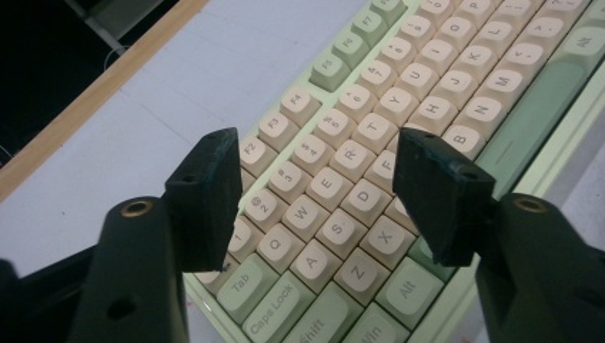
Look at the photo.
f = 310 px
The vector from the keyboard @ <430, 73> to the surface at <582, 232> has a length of 10 cm.
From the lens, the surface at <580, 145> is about 14 cm away.
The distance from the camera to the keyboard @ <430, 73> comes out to 16 cm.
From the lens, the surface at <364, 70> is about 17 cm away.
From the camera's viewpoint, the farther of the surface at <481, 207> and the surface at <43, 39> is the surface at <43, 39>.
